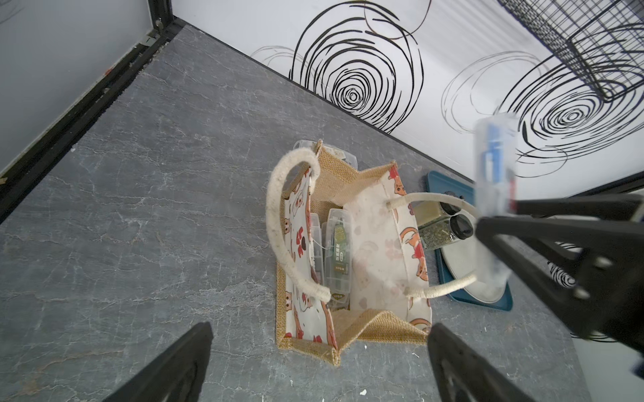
How far must I translate sideways so my jaws align with the canvas bag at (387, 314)?
a: right by 6.8 centimeters
b: left by 6.8 centimeters
a
distance camera the canvas bag
a: 46.2 centimeters
b: 5.3 centimeters
c: 22.5 centimeters
d: 11.0 centimeters
c
